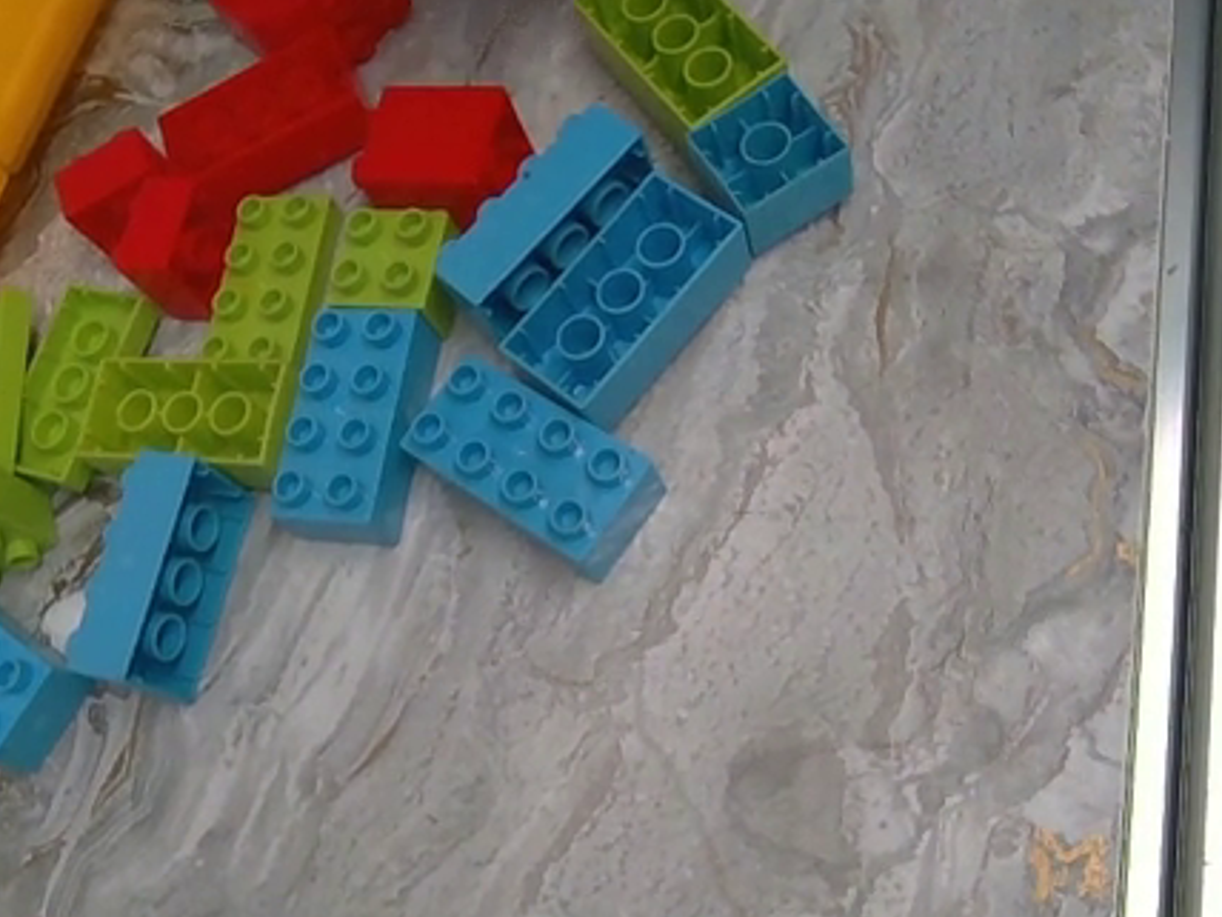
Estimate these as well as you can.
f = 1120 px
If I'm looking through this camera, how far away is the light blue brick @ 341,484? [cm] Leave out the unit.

29.9

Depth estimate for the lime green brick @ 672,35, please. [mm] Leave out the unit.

315

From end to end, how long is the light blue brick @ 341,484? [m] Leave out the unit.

0.066

